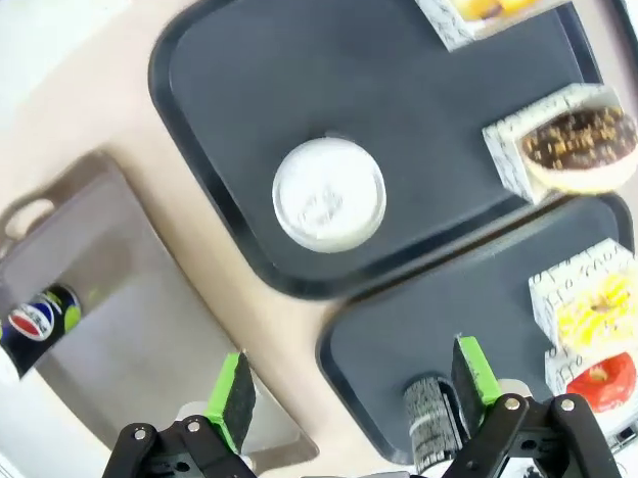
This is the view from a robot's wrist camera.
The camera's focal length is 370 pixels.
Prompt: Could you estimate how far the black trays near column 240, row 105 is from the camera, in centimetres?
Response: The z-distance from the camera to the black trays near column 240, row 105 is 26.1 cm.

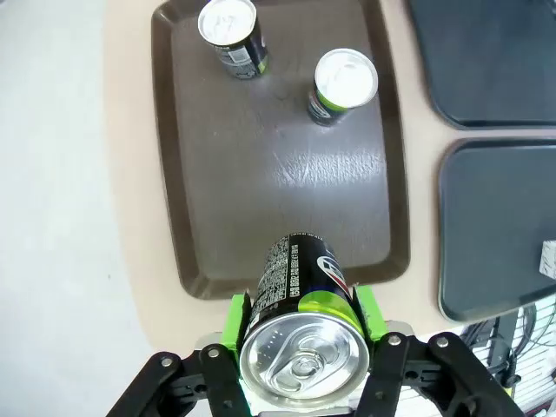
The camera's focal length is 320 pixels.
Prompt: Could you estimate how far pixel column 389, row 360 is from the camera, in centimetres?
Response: The z-distance from the camera to pixel column 389, row 360 is 8.9 cm.

